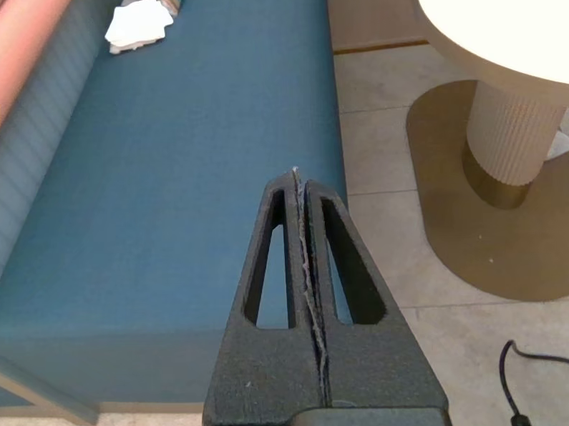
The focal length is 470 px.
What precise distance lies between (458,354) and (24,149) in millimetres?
907

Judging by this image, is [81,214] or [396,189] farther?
[396,189]

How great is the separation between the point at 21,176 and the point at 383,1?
1.250 meters

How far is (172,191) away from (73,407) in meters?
0.466

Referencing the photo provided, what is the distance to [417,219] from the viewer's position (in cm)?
118.1

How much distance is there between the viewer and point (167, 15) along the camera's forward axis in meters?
1.047

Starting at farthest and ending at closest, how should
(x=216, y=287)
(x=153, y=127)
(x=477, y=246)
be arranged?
(x=477, y=246) > (x=153, y=127) > (x=216, y=287)

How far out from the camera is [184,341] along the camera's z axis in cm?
59.0

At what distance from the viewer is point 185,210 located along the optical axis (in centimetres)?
68.1

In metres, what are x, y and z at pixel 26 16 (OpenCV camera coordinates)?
(-0.416, -0.318, 0.722)

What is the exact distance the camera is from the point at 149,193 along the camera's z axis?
715 mm

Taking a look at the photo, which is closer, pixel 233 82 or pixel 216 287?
pixel 216 287

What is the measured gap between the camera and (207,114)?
0.809 metres

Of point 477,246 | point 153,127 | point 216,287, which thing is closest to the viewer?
point 216,287

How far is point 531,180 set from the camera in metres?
1.113

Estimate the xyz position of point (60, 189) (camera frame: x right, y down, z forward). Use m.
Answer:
(-0.372, -0.040, 0.752)

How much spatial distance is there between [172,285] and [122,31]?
2.186 ft

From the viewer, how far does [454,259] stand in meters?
1.105

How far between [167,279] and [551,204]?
0.971 meters

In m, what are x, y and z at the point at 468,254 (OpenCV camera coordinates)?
(0.424, 0.095, 1.108)

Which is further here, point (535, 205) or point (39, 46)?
point (535, 205)

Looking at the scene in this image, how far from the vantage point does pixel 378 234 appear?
3.830 feet

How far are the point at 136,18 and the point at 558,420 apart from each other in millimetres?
1174
